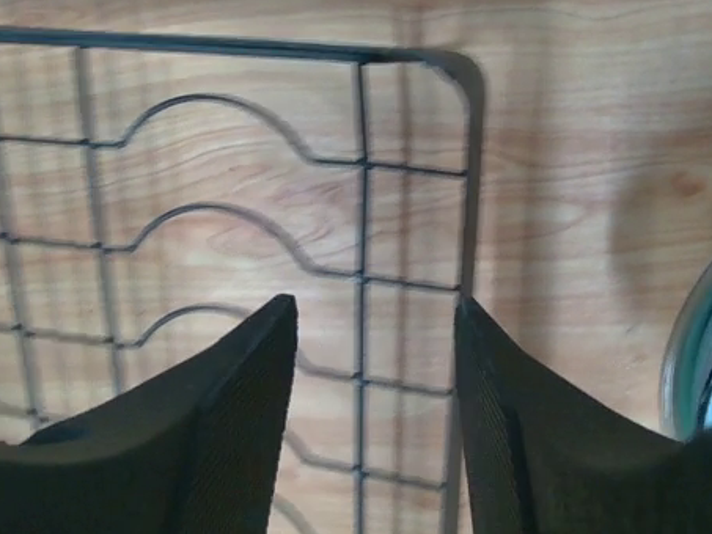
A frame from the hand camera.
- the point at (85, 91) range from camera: 23.9 cm
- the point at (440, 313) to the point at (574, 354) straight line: 4.7 cm
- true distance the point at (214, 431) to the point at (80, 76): 18.9 cm
